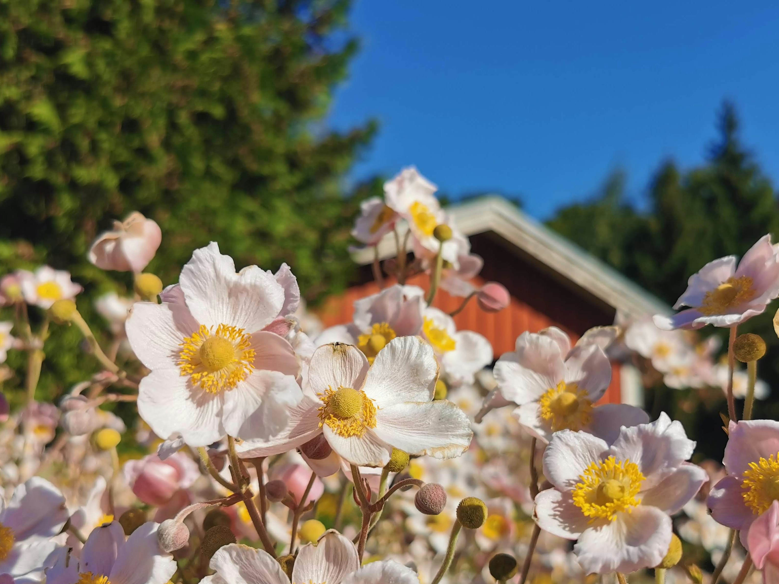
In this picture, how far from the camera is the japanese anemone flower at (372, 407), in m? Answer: Somewhere near 0.274 metres.
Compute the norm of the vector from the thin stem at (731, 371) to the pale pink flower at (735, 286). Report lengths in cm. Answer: approx 3.1 centimetres
